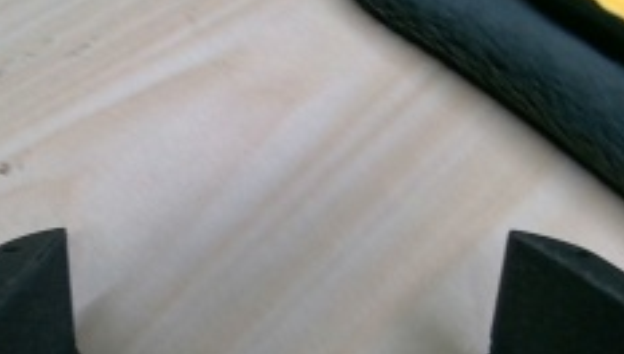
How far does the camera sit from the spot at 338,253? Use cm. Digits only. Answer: 11.7
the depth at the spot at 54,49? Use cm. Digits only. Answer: 13.1
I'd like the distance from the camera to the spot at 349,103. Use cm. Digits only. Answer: 13.6
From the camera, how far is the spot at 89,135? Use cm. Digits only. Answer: 12.1
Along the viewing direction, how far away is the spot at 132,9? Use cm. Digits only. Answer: 14.0
